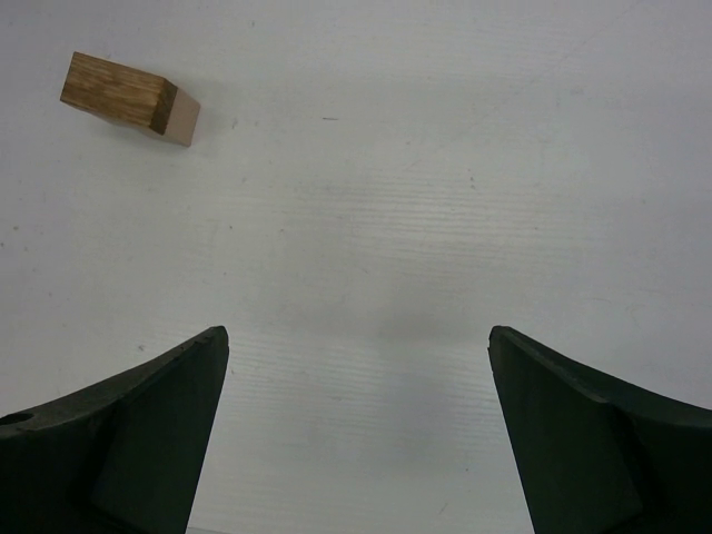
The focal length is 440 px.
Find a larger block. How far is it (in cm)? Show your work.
Pixel: (129, 99)
Edges: (123, 123), (141, 70)
Size in the image = sqrt((141 - 123)^2 + (123 - 70)^2) = 56 px
True size ≈ 3.1 cm
Distance from the camera = focal length * true size / size in the image = 440 * 3.1 / 56 = 24.4 cm
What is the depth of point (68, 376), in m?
0.285
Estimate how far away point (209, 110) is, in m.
0.278
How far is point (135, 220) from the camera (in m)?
0.282
